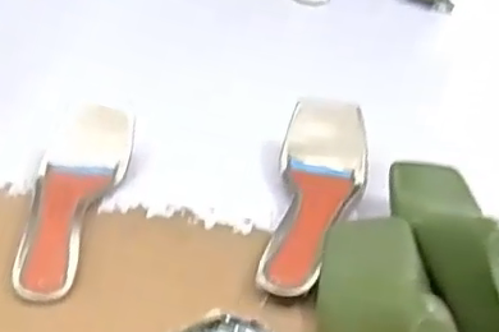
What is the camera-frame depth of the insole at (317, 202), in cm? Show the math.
Opposite edges: (335, 101), (294, 297)
True size parallel to the image plane ≈ 17.9 cm
Apparent size = √((335 − 294)² + (297 − 101)²) = 200 px
Focal length ≈ 730 px
Distance = focal length × true size / apparent size = 730 × 17.9 / 200 = 65.3 cm
